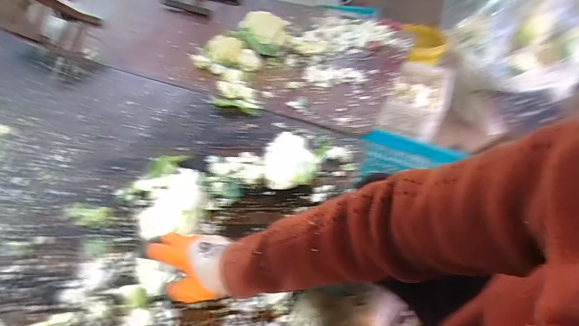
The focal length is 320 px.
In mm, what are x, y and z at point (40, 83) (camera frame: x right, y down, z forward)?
(-766, -245, 999)

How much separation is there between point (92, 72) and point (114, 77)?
3.13 inches

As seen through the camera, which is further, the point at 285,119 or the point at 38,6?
the point at 38,6

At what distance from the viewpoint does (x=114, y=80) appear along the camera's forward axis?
105.5cm

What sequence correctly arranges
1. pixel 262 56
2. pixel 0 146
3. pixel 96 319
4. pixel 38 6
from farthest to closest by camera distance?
pixel 38 6
pixel 262 56
pixel 0 146
pixel 96 319

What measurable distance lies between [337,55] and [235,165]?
647 millimetres

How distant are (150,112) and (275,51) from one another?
1.578 feet

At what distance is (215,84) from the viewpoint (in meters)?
0.955

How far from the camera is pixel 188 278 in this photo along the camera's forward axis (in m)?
0.454

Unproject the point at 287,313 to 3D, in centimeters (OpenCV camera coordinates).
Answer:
(-0.3, 24.0, 51.6)

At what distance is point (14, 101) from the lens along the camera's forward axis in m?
0.931

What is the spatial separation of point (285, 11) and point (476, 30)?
2.796 feet

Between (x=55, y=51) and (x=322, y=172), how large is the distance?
1124 mm

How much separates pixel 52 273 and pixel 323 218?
0.488 metres

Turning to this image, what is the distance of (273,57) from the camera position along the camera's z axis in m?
1.129

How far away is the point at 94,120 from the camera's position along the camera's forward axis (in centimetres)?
87.7

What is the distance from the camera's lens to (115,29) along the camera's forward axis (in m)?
1.341

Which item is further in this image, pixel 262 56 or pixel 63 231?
pixel 262 56

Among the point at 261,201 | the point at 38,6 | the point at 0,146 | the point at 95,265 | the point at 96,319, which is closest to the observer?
the point at 96,319

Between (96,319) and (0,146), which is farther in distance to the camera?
(0,146)

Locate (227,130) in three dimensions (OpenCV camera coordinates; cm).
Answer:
(-16.4, -8.5, 84.9)

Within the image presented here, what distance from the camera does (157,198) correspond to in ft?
2.201

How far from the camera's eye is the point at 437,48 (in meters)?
1.348
